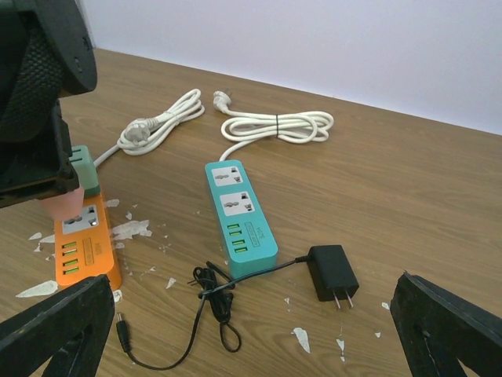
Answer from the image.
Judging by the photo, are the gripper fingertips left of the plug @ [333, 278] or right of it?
left

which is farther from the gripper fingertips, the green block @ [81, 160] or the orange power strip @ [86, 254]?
green block

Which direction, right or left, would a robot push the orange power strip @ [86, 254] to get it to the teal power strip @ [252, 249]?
right

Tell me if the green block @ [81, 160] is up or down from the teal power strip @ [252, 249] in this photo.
up

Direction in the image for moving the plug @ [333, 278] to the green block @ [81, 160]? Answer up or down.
up

